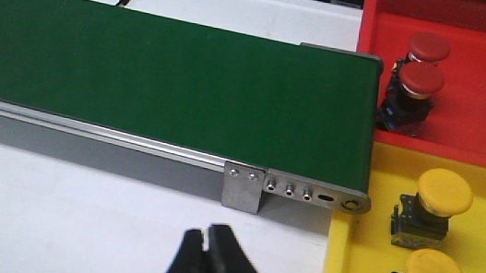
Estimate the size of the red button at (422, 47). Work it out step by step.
Physical size ≈ 3.6 cm
Edge pixels: (408, 47), (448, 47)
Apparent size = 448 − 408 = 40 px
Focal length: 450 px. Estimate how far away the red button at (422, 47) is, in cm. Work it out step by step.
Depth = focal length × physical size ÷ apparent size = 450 × 3.6 ÷ 40 = 40.5 cm
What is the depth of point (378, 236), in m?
0.391
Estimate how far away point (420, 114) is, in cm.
42.3
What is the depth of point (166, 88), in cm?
40.2
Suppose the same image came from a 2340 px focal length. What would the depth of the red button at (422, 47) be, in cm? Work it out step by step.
Depth = focal length × physical size ÷ apparent size = 2340 × 3.6 ÷ 40 = 210.6 cm
